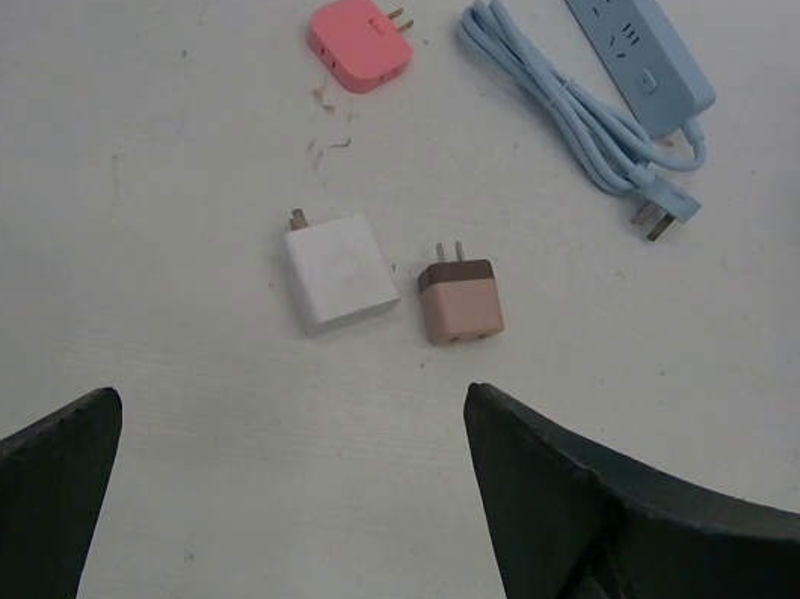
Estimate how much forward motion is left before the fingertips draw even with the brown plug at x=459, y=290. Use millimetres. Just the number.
148

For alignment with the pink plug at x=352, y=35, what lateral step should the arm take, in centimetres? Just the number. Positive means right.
2.8

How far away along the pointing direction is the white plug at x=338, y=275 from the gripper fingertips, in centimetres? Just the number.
14.4

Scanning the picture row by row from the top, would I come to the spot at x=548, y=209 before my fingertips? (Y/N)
Y.

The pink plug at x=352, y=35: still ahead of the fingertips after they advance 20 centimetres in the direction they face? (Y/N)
Y.

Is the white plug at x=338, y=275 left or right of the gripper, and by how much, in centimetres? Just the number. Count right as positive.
1.6

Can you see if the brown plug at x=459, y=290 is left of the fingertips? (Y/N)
N.

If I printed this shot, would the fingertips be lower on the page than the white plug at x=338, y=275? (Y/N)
Y.

